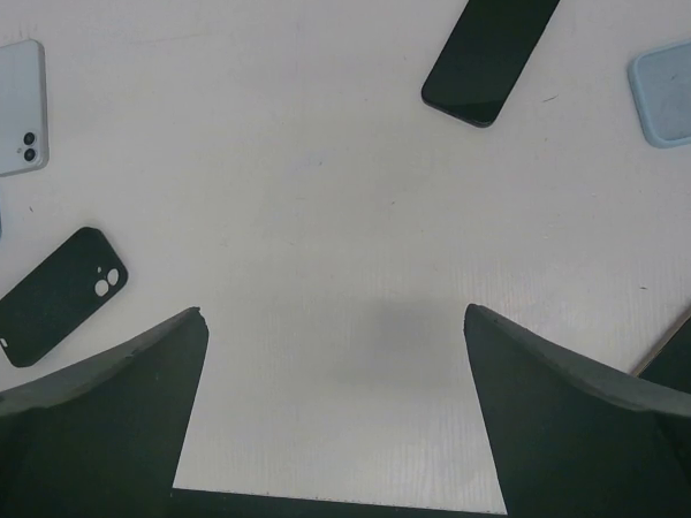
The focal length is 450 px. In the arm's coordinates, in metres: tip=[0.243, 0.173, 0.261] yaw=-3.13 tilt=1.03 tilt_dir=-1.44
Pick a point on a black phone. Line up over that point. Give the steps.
Black phone: at (495, 48)
Spot straight below the gripper: (393, 322)
Error right in the image ≈ 0.096 m
Error up in the image ≈ 0.237 m
Image right, in the arm's axes = (cos(yaw), sin(yaw)) = (cos(-3.13), sin(-3.13)) = (-1.000, -0.012)
Image up, in the arm's axes = (-sin(yaw), cos(yaw)) = (0.012, -1.000)
Move = error right × image right + error up × image up = 0.096 × (-1.000, -0.012) + 0.237 × (0.012, -1.000) = (-0.093, -0.238) m
New position = tip + move = (0.243, 0.173) + (-0.093, -0.238) = (0.150, -0.065) m
Distance to move = √((-0.093)² + (-0.238)²) = 0.256 m
Lined up before moving (within 0.02 m)? 0.256 ≥ 0.02, so no
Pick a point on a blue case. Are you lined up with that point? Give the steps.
Blue case: at (669, 91)
Spot straight below the gripper: (393, 322)
Error right in the image ≈ 0.229 m
Error up in the image ≈ 0.186 m
Image right, in the arm's axes = (cos(yaw), sin(yaw)) = (cos(-3.13), sin(-3.13)) = (-1.000, -0.012)
Image up, in the arm's axes = (-sin(yaw), cos(yaw)) = (0.012, -1.000)
Move = error right × image right + error up × image up = 0.229 × (-1.000, -0.012) + 0.186 × (0.012, -1.000) = (-0.227, -0.189) m
New position = tip + move = (0.243, 0.173) + (-0.227, -0.189) = (0.016, -0.016) m
Distance to move = √((-0.227)² + (-0.189)²) = 0.295 m
Lined up (within 0.02 m)? 0.295 ≥ 0.02, so no
